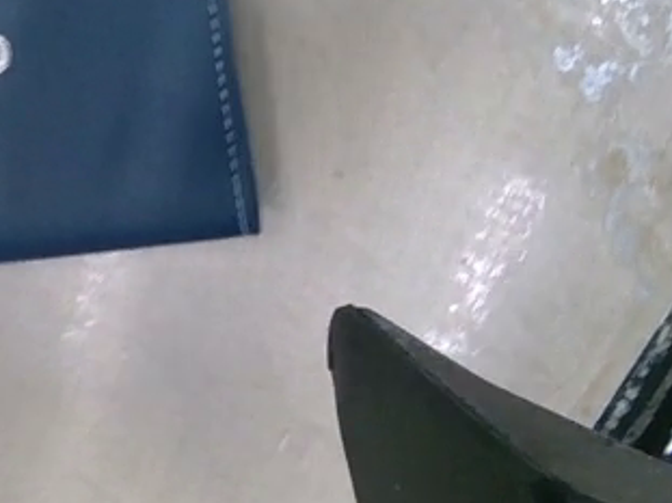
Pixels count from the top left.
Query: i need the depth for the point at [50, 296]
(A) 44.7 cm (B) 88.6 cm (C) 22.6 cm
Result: (C)
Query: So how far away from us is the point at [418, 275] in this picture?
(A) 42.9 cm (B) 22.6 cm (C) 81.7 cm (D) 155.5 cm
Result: (B)
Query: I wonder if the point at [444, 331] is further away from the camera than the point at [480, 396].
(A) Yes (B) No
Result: (A)
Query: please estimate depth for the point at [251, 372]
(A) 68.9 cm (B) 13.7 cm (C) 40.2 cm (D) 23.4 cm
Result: (D)
